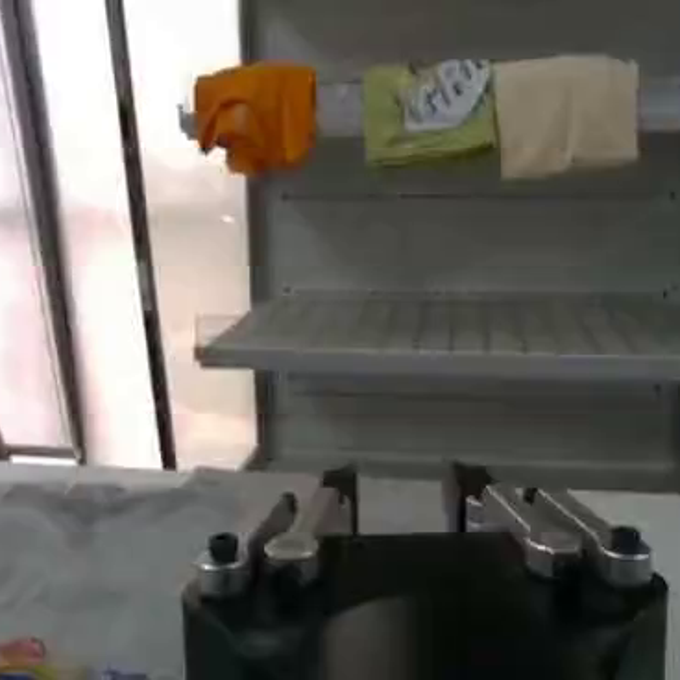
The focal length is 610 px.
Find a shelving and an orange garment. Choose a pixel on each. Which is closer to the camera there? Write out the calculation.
Shelving: pixel (610, 339), depth ≈ 98.5 cm
Orange garment: pixel (254, 100), depth ≈ 85.7 cm
Depths: 85.7 < 98.5
Closer: orange garment
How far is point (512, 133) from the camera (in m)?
0.829
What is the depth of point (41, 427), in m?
1.858
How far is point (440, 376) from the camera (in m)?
0.929
